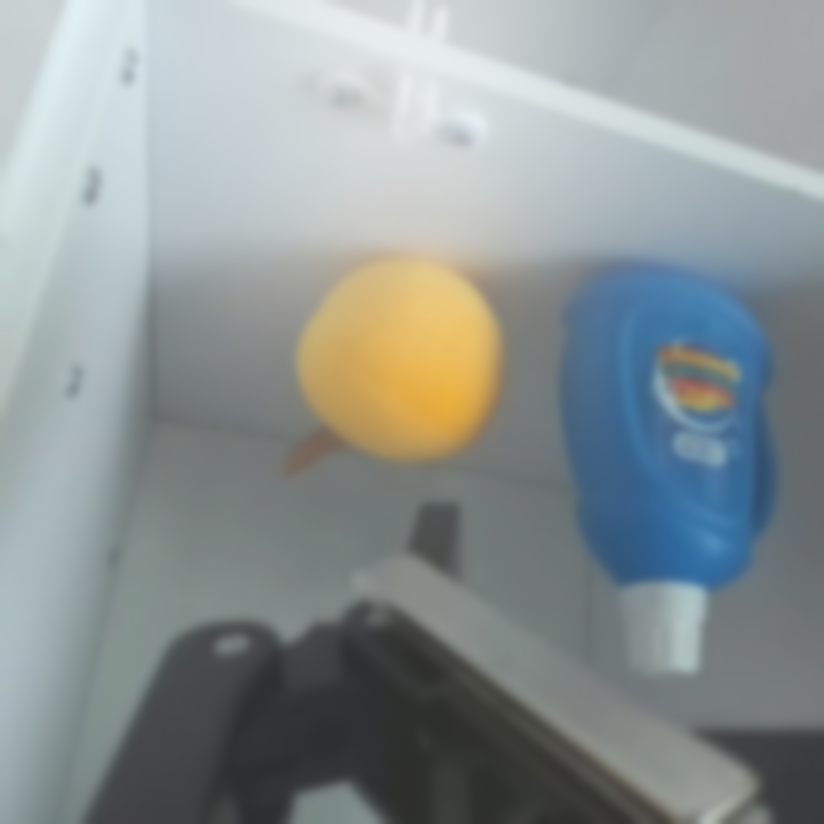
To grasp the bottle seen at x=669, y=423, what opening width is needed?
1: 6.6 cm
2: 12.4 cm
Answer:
1
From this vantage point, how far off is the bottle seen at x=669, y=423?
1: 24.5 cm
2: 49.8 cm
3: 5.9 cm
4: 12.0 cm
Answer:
1
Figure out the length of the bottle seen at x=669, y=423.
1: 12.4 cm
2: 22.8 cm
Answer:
1
